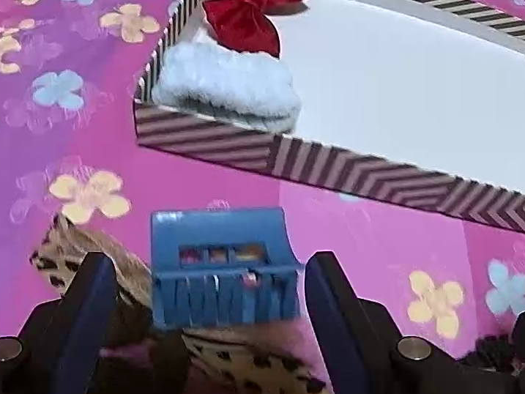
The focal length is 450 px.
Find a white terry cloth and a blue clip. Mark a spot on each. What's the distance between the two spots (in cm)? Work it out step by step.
White terry cloth: at (246, 88), depth ≈ 25.5 cm
Blue clip: at (225, 267), depth ≈ 18.0 cm
Offset in the image plane ≈ 8.3 cm
Depth offset = 25.5 - 18.0 = 7.5 cm
Total distance = √(offset in the image plane² + depth offset²) = √(8.3² + 7.5²) = 11.2 cm
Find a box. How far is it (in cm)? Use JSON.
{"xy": [437, 102], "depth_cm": 30.9}
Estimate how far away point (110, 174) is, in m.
0.254
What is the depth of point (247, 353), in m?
0.174
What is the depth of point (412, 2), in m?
0.373
